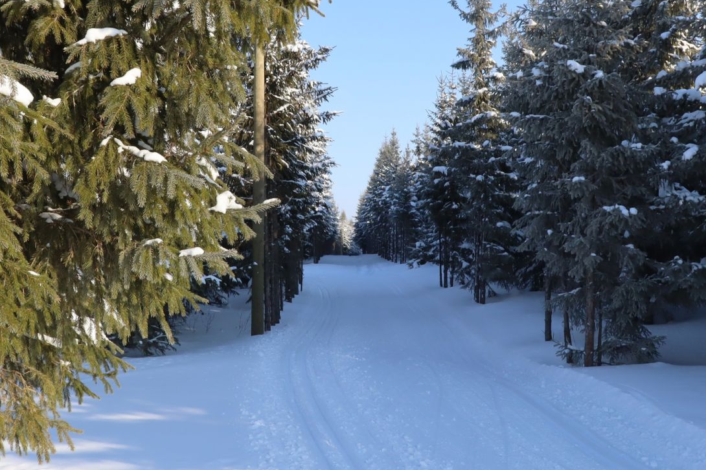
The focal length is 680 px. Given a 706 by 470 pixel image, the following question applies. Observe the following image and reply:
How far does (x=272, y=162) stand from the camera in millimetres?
22276

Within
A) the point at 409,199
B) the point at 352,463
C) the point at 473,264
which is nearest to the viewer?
the point at 352,463

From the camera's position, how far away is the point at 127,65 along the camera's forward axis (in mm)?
4033

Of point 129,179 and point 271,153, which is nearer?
point 129,179

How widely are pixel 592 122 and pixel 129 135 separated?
13720 mm

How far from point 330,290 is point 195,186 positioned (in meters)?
39.1

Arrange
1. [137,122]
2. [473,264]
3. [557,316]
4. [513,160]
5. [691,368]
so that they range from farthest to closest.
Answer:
1. [473,264]
2. [557,316]
3. [513,160]
4. [691,368]
5. [137,122]

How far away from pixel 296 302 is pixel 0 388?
31.2 meters

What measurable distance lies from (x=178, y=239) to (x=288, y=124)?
1824 cm

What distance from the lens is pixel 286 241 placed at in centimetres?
3169

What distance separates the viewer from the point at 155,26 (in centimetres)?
420

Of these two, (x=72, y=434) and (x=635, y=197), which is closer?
(x=72, y=434)

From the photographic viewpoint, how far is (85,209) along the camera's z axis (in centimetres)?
400

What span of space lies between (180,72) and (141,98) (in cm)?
34

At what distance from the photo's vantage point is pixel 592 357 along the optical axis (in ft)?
53.9

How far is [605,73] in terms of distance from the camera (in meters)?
15.6

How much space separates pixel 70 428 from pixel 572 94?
1444cm

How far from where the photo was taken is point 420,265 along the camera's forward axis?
201 ft

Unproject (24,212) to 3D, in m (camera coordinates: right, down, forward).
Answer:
(-2.07, -0.15, 4.30)

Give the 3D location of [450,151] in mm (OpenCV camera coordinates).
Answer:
(4358, -3753, 30285)

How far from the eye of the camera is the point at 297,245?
35.5 m

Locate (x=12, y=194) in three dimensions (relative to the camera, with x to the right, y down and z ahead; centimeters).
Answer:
(-214, -26, 430)

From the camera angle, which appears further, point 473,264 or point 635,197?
point 473,264
